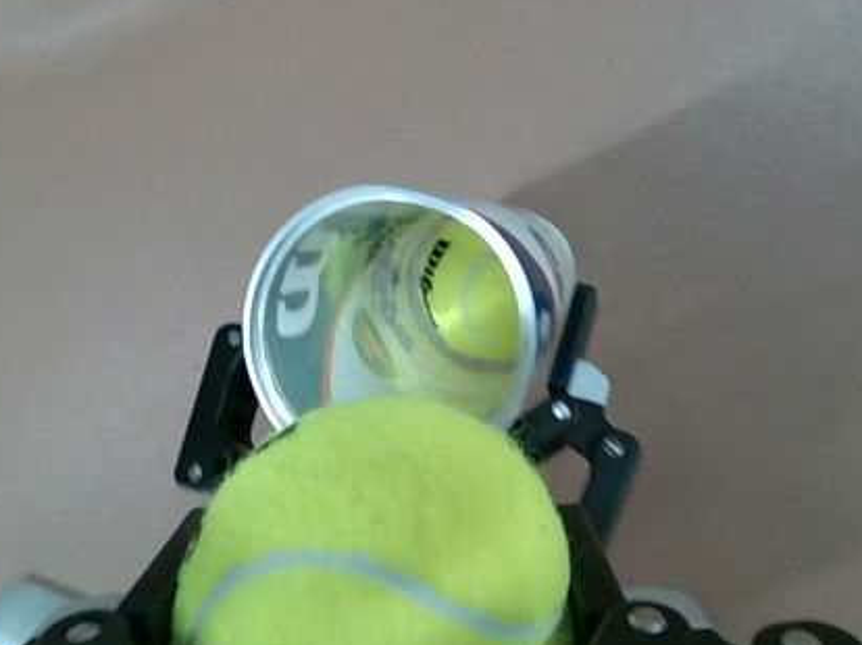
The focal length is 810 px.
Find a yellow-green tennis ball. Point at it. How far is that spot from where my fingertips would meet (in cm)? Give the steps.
Where the fingertips would meet: pixel (387, 537), depth: about 16.4 cm
Yellow-green tennis ball: pixel (373, 589), depth: about 11.7 cm
Forward = object depth - fingertip depth = 11.7 - 16.4 = -4.7 cm
Right of the fingertips: about 0.1 cm
Down from the fingertips: about -0.9 cm
Total distance = sqrt(forward^2 + right^2 + down^2) = sqrt((-4.7)^2 + 0.1^2 + (-0.9)^2) = 4.8 cm
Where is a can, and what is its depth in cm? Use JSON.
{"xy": [390, 292], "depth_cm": 24.2}
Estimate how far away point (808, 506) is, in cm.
37.6
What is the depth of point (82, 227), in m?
0.45
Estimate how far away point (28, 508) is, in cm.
47.3
